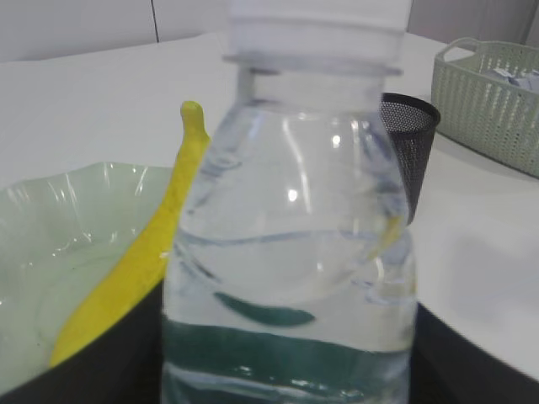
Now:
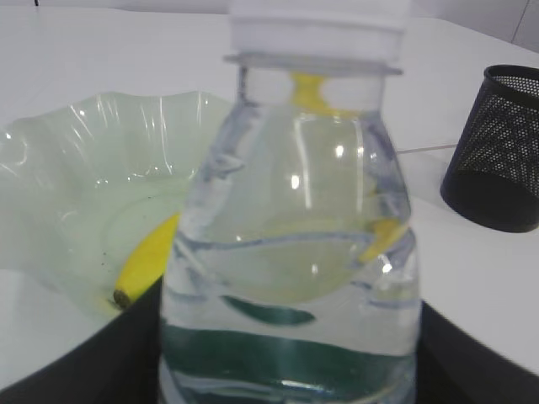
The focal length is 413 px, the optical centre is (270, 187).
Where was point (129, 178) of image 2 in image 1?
[53, 254]
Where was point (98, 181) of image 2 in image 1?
[22, 265]
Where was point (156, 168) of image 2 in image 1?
[75, 240]
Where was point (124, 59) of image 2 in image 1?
[33, 120]
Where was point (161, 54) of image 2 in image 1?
[70, 106]
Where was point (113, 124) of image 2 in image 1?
[26, 209]
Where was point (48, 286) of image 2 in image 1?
out of view
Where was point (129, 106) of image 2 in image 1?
[38, 188]
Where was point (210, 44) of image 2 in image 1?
[118, 85]
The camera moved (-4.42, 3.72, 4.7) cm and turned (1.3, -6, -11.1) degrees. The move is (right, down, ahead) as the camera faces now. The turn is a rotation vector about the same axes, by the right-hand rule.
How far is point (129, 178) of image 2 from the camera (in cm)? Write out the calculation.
Match in image 1: (53, 254)
Lens distortion: small
With the camera's turn undone = (53, 254) rotated by (-1.3, 6, 11.1) degrees = (96, 223)
Parallax in y = 223 - 178 = 45 px
Pixels from centre = 223 - 187 = 36 px
Depth = (focal length * move down - pixels from centre * move ahead) / parallax = (413 * 3.72 - 36 * 4.7) / 45 = (1536.36 - 169.2) / 45 = 1367.16 / 45 = 30.4 cm
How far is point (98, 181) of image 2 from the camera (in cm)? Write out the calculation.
Match in image 1: (22, 265)
Lens distortion: small
With the camera's turn undone = (22, 265) rotated by (-1.3, 6, 11.1) degrees = (66, 227)
Parallax in y = 227 - 181 = 46 px
Pixels from centre = 227 - 187 = 40 px
Depth = (focal length * move down - pixels from centre * move ahead) / parallax = (413 * 3.72 - 40 * 4.7) / 46 = (1536.36 - 188) / 46 = 1348.36 / 46 = 29.3 cm
